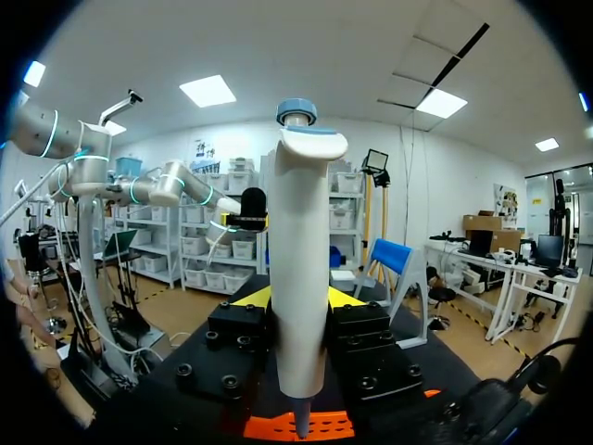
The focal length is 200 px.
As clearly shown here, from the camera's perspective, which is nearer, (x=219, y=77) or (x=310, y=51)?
(x=310, y=51)

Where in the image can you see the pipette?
(302, 268)

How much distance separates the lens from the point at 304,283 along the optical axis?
6.8 cm

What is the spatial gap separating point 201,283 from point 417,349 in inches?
99.98

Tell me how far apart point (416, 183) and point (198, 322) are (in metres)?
3.437

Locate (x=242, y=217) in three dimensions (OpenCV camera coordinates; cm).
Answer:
(-15.2, 0.0, 49.2)

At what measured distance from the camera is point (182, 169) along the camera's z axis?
0.697 metres

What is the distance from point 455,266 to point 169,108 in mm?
5141

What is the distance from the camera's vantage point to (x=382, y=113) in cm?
241.6

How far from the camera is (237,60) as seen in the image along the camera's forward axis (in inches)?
57.11

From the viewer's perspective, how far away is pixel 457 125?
2.169 m

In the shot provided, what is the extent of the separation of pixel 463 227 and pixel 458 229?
15.9 centimetres

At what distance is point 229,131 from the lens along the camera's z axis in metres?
2.800

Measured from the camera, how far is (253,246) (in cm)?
231.9

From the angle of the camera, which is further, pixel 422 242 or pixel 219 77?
pixel 422 242

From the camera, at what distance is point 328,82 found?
1.881m

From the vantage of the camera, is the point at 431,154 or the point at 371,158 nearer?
the point at 371,158

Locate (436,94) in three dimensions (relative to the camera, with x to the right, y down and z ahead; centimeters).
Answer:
(165.3, -149.5, 158.3)
